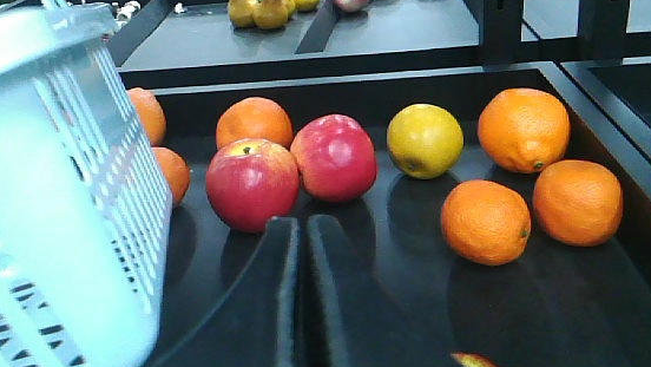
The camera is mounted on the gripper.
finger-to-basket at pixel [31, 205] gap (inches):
7
